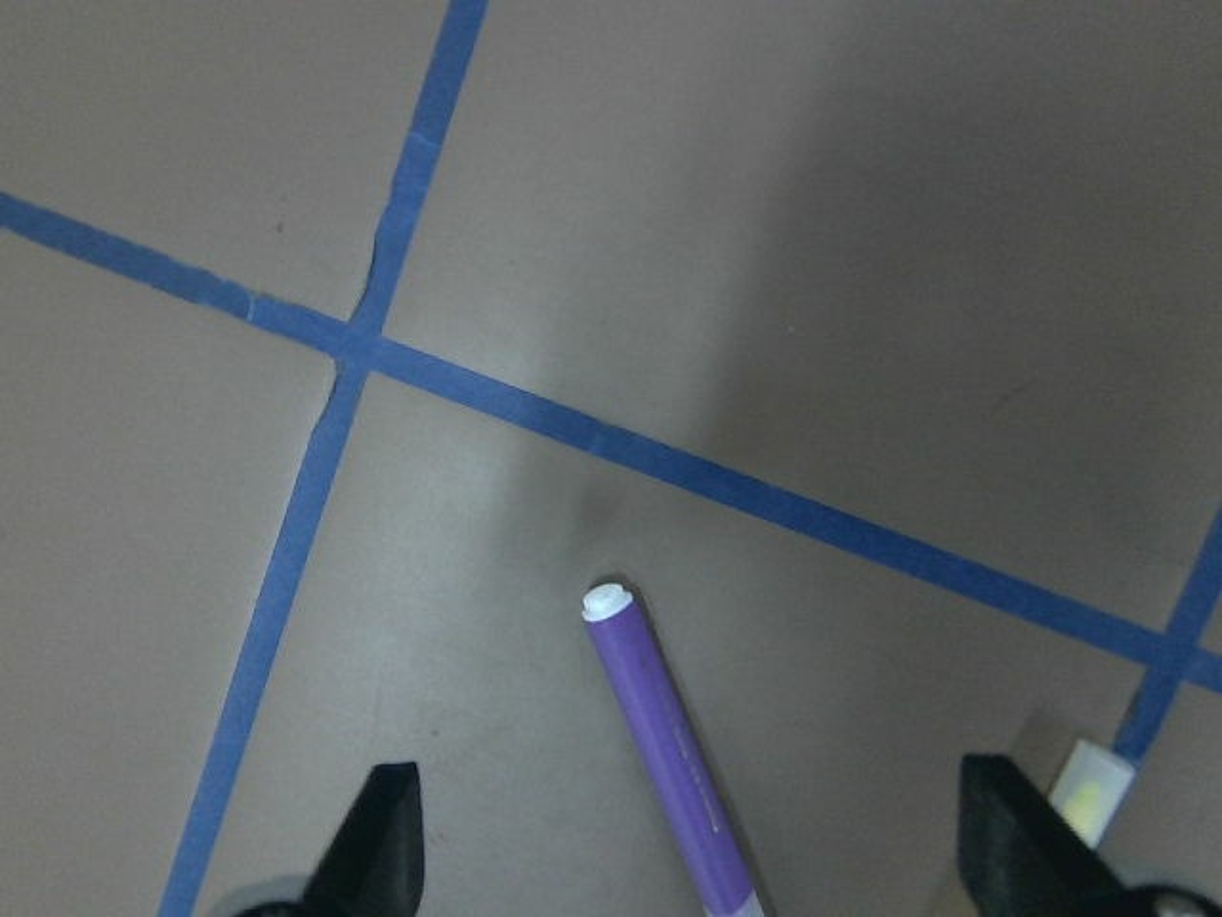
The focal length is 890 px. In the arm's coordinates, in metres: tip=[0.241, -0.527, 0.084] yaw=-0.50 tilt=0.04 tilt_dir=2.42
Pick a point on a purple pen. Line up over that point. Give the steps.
Purple pen: pixel (617, 625)
Where the gripper would land: (675, 630)
Offset right in the image: about -0.015 m
Offset up in the image: about 0.005 m
Image right, in the arm's axes = (cos(yaw), sin(yaw)) = (cos(-0.50), sin(-0.50)) = (0.878, -0.479)
Image up, in the arm's axes = (-sin(yaw), cos(yaw)) = (0.479, 0.878)
Move = offset right * image right + offset up * image up = -0.015 * (0.878, -0.479) + 0.005 * (0.479, 0.878) = (-0.011, 0.012) m
New position = tip + move = (0.241, -0.527) + (-0.011, 0.012) = (0.230, -0.515) m
Distance to move = sqrt((-0.011)^2 + 0.012^2) = 0.016 m
Lined up before the move (within 0.02 m)? 0.016 < 0.02, so yes
